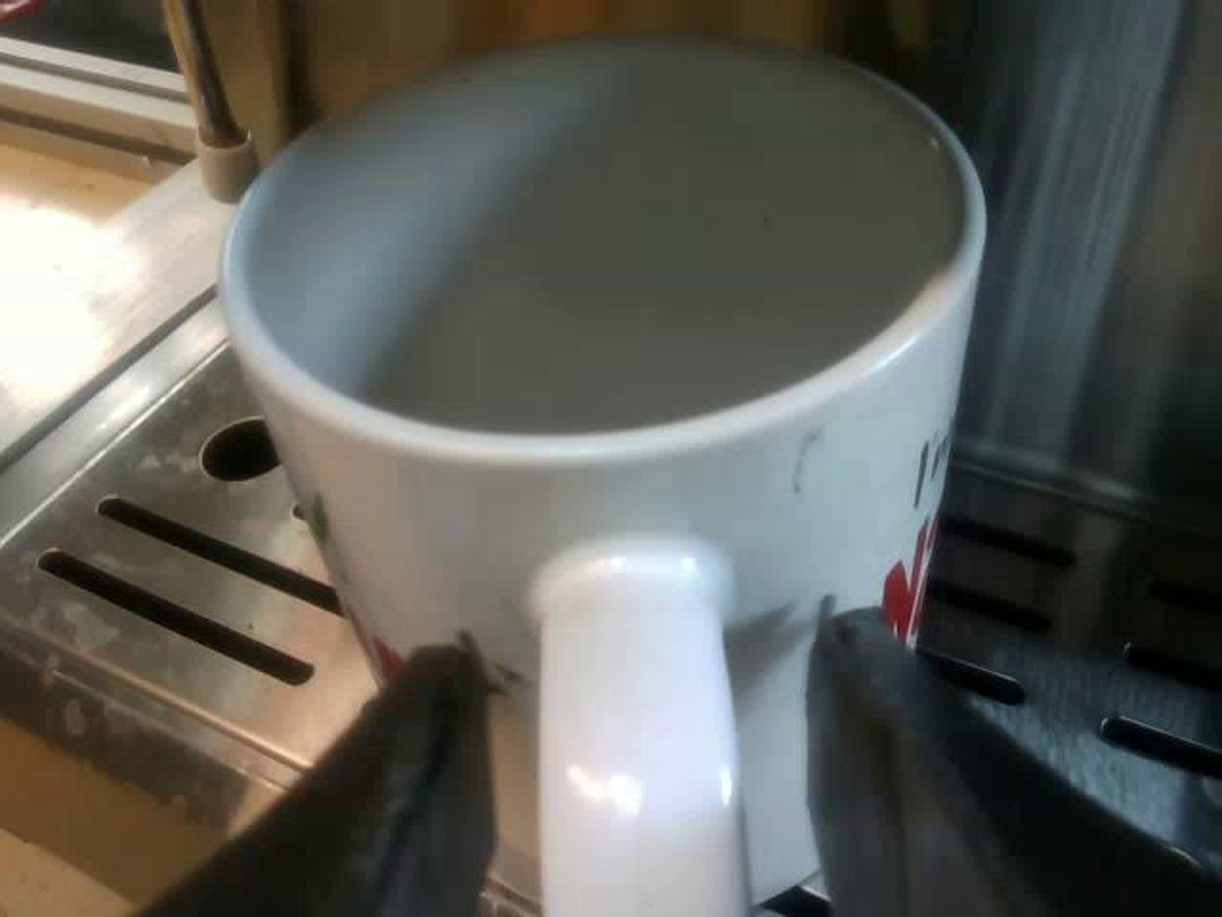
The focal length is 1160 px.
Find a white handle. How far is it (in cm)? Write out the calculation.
Pixel: (638, 759)
Edge pixels: (540, 735), (731, 725)
Size in pixels = √((731 − 540)² + (735 − 725)²) = 191 px
Physical size ≈ 1.6 cm
Distance from the camera = focal length × physical size / size in pixels = 1160 × 1.6 / 191 = 9.7 cm
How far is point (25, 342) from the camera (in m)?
0.28
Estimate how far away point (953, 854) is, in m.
0.09
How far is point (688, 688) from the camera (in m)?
0.10
